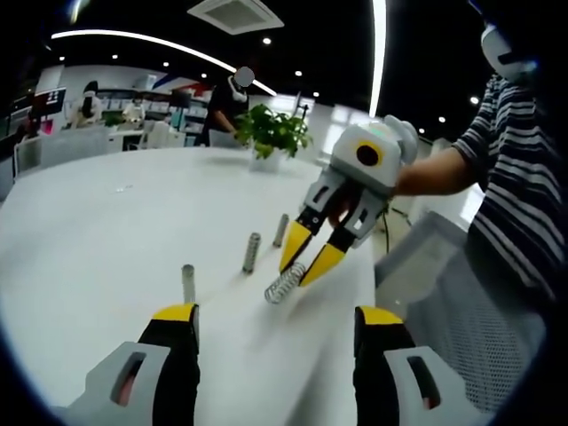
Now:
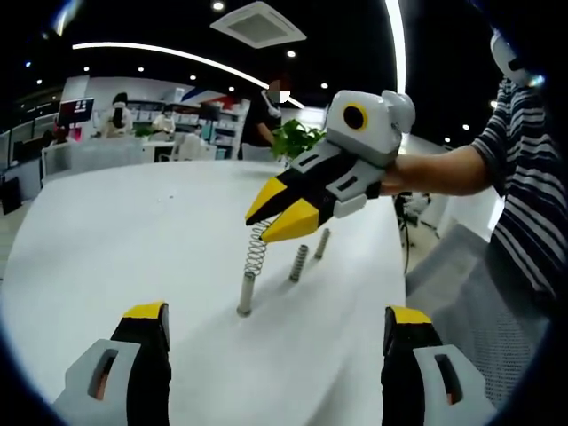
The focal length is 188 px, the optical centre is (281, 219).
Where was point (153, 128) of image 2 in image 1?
[123, 117]
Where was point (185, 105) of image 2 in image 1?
[156, 92]
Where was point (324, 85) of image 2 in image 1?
[298, 73]
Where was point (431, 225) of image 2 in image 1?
[403, 212]
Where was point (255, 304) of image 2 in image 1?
[203, 298]
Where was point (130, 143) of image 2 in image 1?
[99, 133]
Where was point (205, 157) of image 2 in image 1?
[173, 145]
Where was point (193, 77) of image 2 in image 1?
[166, 64]
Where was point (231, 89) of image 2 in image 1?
[203, 75]
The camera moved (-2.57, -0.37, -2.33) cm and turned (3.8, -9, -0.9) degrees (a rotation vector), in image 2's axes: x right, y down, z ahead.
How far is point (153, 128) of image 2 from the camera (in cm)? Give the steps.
In image 1: (123, 117)
Lens distortion: too large to triangulate
Estimated depth ~ 271.8 cm
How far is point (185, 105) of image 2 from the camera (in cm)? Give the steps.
In image 1: (156, 92)
Lens distortion: too large to triangulate
Estimated depth ~ 362.9 cm
